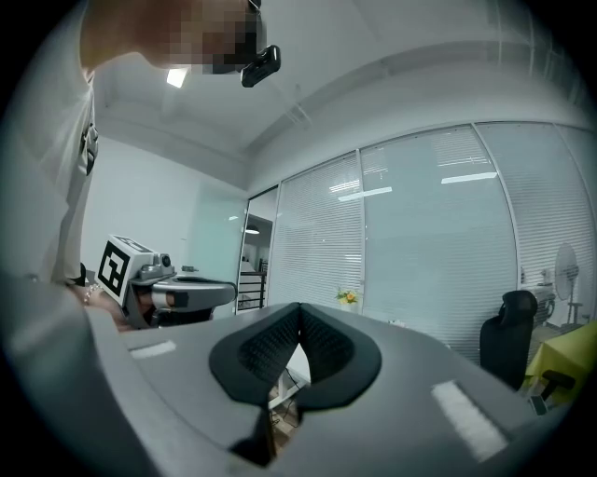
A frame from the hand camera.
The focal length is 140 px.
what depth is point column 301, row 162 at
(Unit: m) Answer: Around 1.658m
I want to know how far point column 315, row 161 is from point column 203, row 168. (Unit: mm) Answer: Around 1769mm
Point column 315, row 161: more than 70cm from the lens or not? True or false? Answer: True
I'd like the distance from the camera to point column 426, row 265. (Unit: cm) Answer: Around 69.4cm
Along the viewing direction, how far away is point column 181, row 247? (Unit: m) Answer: Around 1.577m
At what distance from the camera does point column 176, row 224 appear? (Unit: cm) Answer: Around 154.7cm
